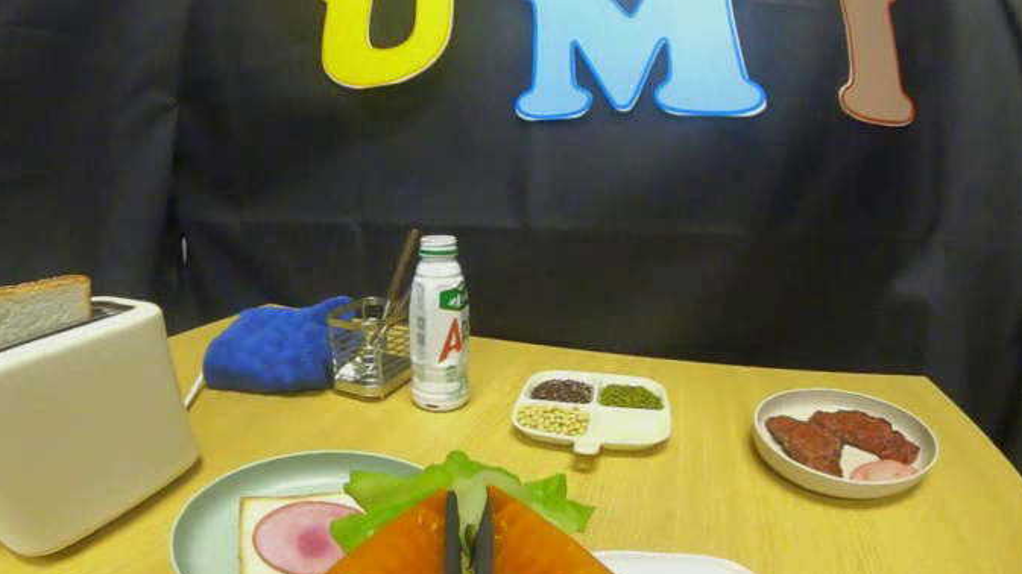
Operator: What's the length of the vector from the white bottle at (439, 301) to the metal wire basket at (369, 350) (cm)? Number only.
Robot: 12.6
